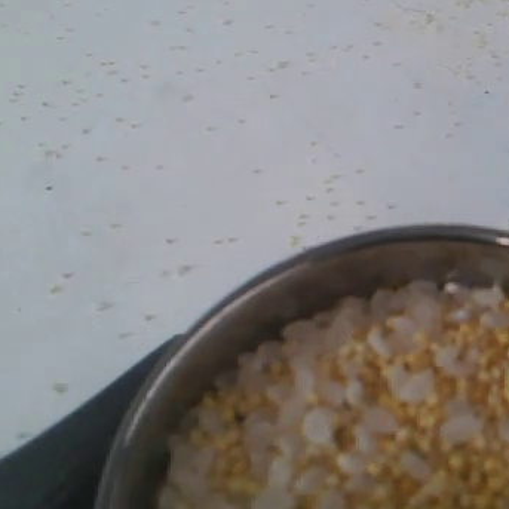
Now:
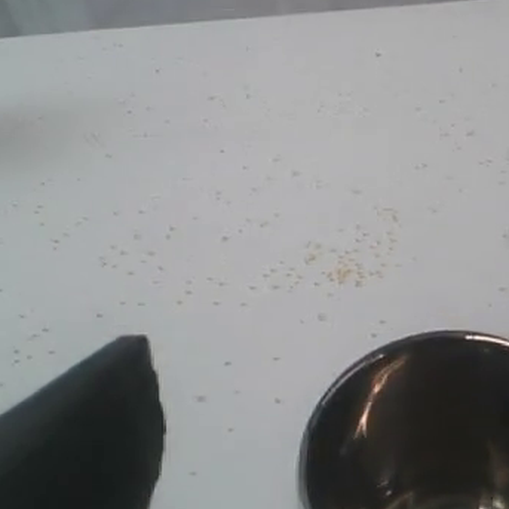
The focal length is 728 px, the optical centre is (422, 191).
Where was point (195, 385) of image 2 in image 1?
out of view
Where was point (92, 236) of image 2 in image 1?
out of view
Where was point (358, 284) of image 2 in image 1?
out of view
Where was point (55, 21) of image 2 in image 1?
out of view
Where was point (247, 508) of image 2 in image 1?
out of view
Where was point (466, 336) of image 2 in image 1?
out of view
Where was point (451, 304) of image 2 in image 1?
out of view
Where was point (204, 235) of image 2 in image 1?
out of view
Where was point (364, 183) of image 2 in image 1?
out of view
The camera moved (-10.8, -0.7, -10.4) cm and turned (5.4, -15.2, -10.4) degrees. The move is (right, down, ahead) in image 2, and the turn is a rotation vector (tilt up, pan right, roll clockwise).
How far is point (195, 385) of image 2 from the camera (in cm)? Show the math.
In image 1: out of view, so can't triangulate
Estimated depth ≈ 28.1 cm
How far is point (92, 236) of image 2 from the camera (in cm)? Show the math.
In image 1: out of view, so can't triangulate
Estimated depth ≈ 36.3 cm
